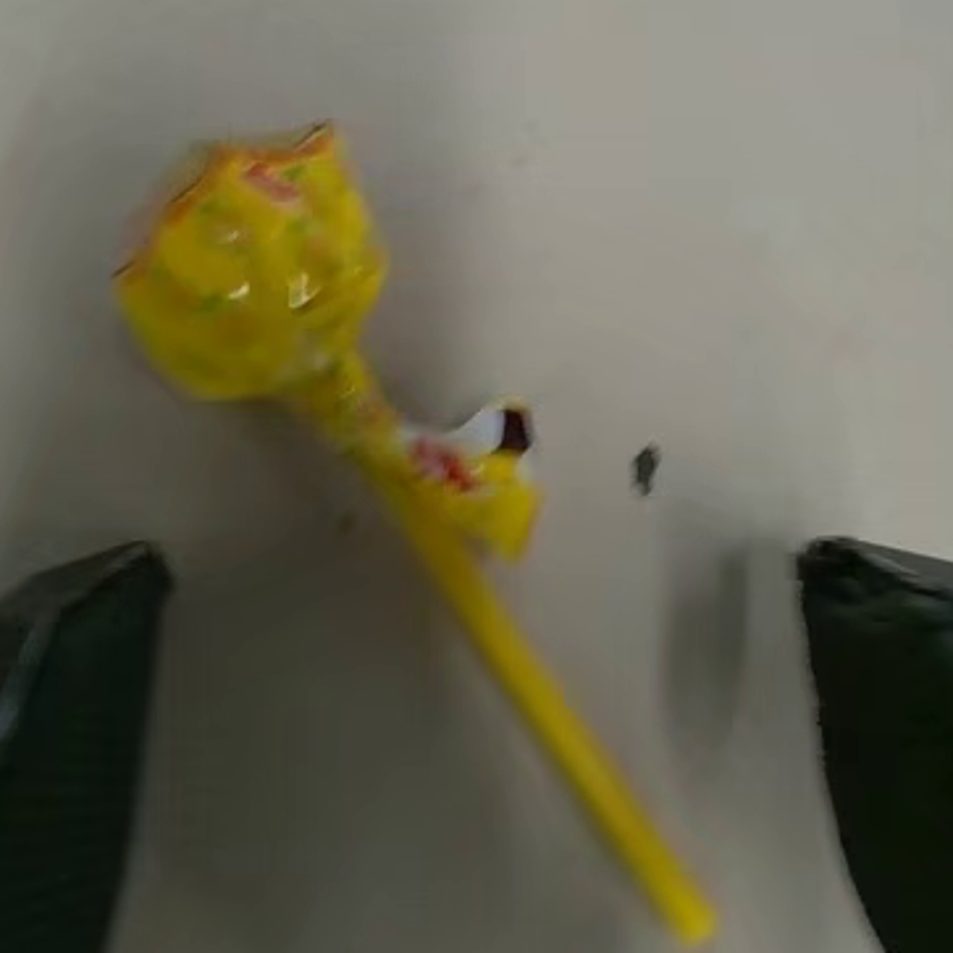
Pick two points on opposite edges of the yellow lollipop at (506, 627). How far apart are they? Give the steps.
Physical size ≈ 8.5 cm
Edges: (188, 168), (712, 923)
Size in pixels = √((712 − 188)² + (923 − 168)²) = 919 px
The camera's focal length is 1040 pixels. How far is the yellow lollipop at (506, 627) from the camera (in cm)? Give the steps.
Depth = focal length × physical size ÷ size in pixels = 1040 × 8.5 ÷ 919 = 9.6 cm
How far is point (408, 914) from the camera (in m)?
0.096
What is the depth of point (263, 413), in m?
0.102
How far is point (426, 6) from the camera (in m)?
0.115
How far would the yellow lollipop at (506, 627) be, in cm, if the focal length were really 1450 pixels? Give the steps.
Depth = focal length × physical size ÷ size in pixels = 1450 × 8.5 ÷ 919 = 13.4 cm
